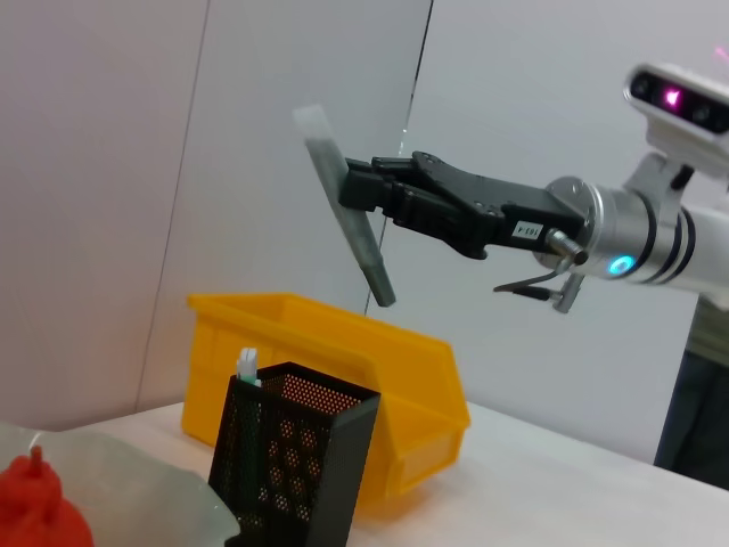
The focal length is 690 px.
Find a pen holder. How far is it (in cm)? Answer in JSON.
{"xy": [294, 433], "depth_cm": 39.3}
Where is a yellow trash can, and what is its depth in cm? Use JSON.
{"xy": [406, 365], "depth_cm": 61.7}
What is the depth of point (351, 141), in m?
0.84
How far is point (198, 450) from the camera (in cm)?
57.2
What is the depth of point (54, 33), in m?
0.48
